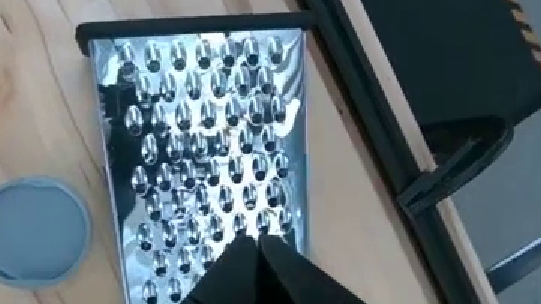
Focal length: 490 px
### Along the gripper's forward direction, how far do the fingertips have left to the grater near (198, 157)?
15 cm.

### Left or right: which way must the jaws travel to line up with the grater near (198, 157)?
Left.

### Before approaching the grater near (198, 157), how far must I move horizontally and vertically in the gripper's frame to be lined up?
2 cm to the left; 3 cm down.

